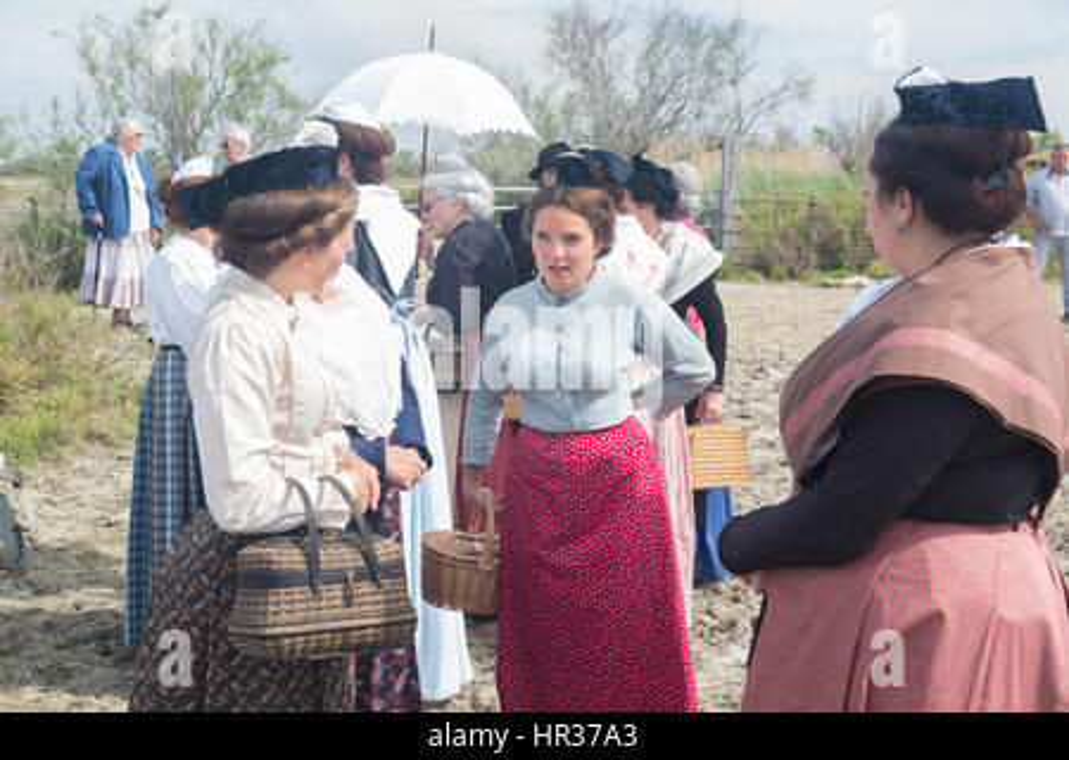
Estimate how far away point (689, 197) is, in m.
4.87
